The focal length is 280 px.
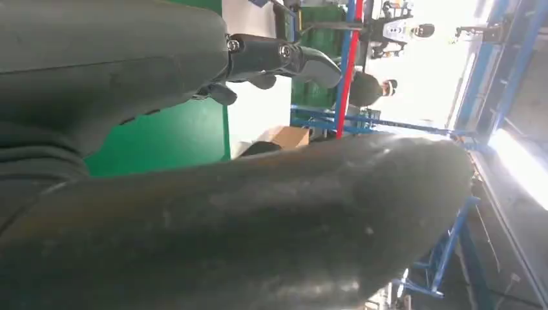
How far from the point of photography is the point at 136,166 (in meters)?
0.536

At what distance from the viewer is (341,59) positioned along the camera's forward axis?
236.3 cm

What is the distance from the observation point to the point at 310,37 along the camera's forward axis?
2.294 meters
